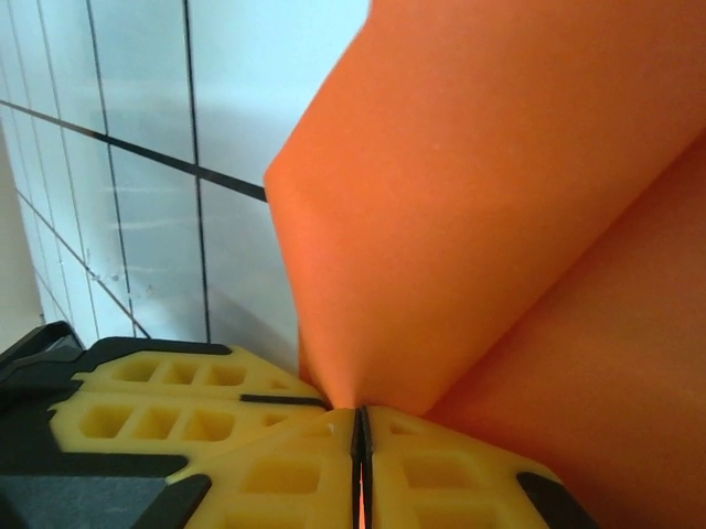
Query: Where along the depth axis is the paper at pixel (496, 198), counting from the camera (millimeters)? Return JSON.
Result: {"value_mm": 64}
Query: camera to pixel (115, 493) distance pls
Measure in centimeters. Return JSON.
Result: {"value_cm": 8.4}
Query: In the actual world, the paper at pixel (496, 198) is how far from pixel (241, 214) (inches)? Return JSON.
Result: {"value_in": 3.4}
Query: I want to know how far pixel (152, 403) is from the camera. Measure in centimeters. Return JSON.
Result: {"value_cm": 10.3}
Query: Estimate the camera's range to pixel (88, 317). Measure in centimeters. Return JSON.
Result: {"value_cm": 35.0}
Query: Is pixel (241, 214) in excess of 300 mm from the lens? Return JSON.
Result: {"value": false}
